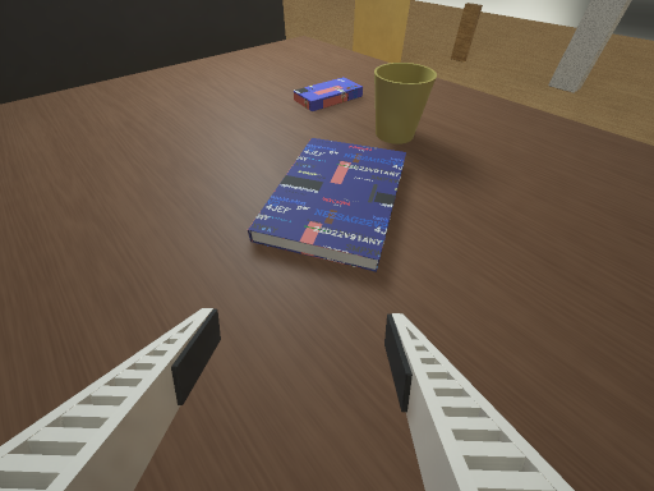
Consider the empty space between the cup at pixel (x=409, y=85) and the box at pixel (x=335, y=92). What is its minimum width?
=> approximately 0.115 metres
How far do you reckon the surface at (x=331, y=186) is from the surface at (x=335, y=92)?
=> approximately 0.290 metres
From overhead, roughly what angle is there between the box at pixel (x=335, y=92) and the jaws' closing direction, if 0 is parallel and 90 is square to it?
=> approximately 37°
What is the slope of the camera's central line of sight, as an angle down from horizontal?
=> approximately 47°
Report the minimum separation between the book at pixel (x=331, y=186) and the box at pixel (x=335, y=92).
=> approximately 0.131 metres
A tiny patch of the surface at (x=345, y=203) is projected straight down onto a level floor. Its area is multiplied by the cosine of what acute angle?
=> approximately 0°
